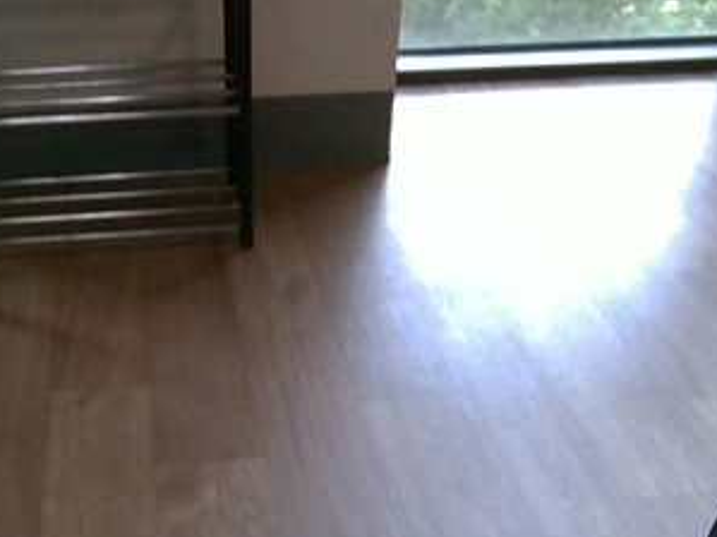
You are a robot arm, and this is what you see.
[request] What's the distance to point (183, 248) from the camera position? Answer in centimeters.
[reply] 116.5 cm
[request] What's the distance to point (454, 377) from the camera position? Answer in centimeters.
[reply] 97.7 cm
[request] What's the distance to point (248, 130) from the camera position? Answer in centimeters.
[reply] 121.9 cm
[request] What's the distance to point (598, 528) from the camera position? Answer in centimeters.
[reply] 81.3 cm
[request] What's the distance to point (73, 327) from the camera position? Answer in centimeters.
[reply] 100.1 cm
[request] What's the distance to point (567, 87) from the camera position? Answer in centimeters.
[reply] 171.9 cm
